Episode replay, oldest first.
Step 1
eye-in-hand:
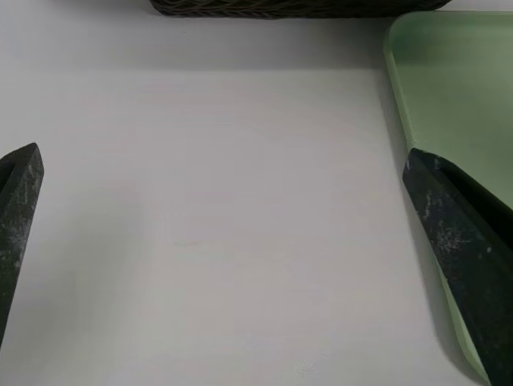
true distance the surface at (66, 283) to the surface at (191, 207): 88 mm
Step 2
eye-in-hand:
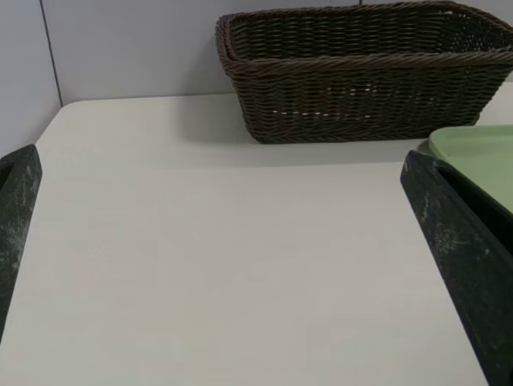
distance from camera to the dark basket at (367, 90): 483 mm
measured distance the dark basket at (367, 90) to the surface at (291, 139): 90 mm
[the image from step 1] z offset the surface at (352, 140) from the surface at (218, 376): 76 mm
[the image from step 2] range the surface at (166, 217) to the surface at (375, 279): 175 mm
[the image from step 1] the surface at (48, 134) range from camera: 305 mm
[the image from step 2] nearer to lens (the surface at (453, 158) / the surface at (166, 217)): The surface at (166, 217)
